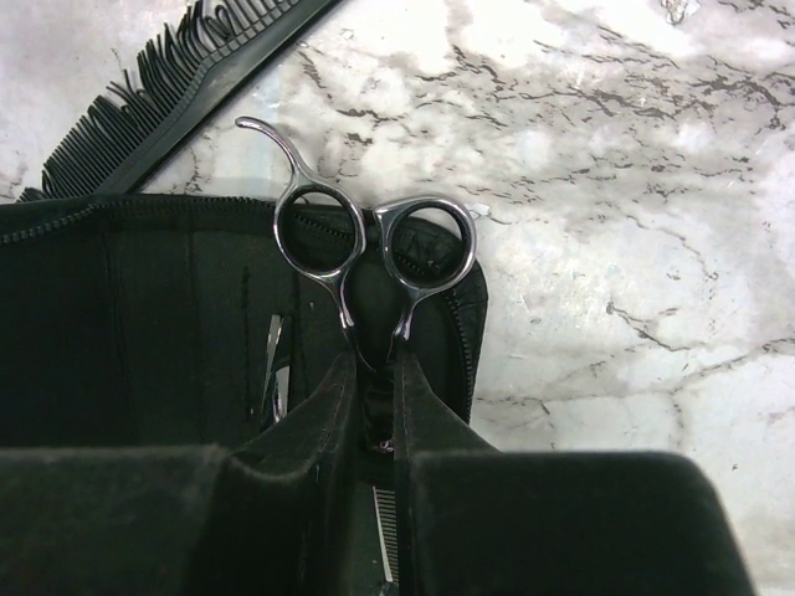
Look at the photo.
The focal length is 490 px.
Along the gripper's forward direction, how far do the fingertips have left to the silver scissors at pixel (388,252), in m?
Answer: 0.021 m.
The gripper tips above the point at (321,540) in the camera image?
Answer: Yes.
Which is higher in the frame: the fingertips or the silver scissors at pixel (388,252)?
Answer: The silver scissors at pixel (388,252).
